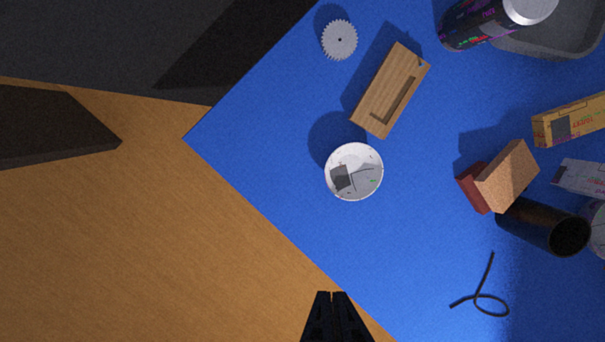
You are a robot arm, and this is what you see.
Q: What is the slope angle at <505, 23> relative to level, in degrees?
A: 90°
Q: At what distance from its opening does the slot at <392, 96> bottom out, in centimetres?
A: 0.6 cm
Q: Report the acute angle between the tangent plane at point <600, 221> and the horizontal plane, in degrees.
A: 0°
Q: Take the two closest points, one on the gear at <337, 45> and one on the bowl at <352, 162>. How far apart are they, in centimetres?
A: 12.1 cm
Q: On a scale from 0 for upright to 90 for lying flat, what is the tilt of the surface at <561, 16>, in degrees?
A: 90°
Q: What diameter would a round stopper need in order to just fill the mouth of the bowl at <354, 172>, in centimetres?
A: 8.9 cm
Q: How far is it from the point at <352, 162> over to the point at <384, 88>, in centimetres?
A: 12.1 cm
